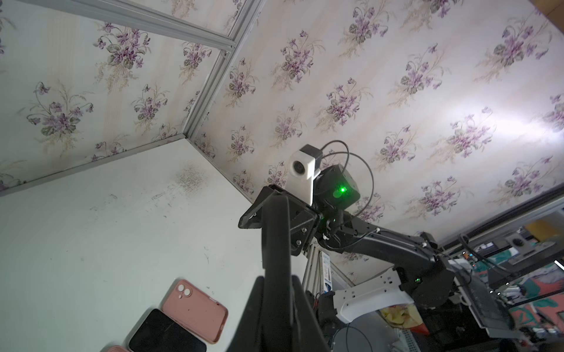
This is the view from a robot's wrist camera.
Input: What would a ruler say the phone case at <191, 307> is, lengthwise, in metres?
Output: 0.152
